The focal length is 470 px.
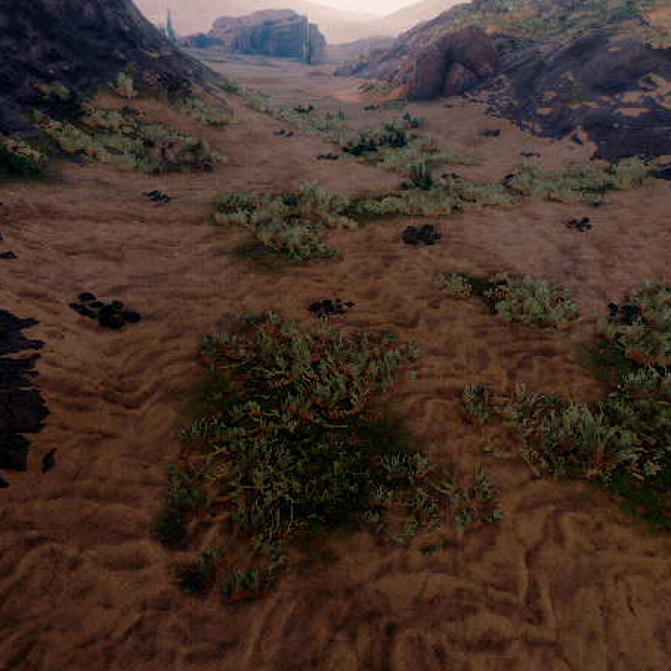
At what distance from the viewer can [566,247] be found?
750cm

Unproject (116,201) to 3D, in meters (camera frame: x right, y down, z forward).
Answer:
(-3.36, -2.06, 7.85)

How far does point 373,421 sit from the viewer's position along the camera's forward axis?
3.76 metres

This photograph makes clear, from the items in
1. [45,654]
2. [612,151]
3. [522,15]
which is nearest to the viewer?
[45,654]

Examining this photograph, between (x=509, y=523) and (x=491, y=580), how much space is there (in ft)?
1.46

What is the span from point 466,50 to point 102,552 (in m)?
22.7

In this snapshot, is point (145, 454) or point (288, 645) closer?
point (288, 645)

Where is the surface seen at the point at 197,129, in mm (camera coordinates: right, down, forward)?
(-3284, -5003, 12181)

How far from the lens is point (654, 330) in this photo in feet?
15.6

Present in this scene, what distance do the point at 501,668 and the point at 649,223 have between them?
8.95 m

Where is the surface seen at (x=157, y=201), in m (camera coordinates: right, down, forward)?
(-2.92, -2.22, 8.36)

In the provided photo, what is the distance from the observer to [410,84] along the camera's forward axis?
21805 mm

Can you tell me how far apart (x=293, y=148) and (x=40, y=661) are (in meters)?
12.1

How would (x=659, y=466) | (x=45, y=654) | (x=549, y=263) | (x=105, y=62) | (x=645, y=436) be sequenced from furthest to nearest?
(x=105, y=62) → (x=549, y=263) → (x=645, y=436) → (x=659, y=466) → (x=45, y=654)

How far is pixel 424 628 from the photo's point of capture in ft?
7.82

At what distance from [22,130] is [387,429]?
8.98 meters

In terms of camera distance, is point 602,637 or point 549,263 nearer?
point 602,637

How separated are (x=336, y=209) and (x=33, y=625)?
7.37 m

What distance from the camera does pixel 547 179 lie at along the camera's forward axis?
36.6 feet

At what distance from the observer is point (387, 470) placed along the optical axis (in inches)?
130

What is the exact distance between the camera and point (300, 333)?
4.81 meters

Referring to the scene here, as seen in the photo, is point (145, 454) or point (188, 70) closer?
point (145, 454)

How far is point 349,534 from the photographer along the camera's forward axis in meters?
2.87
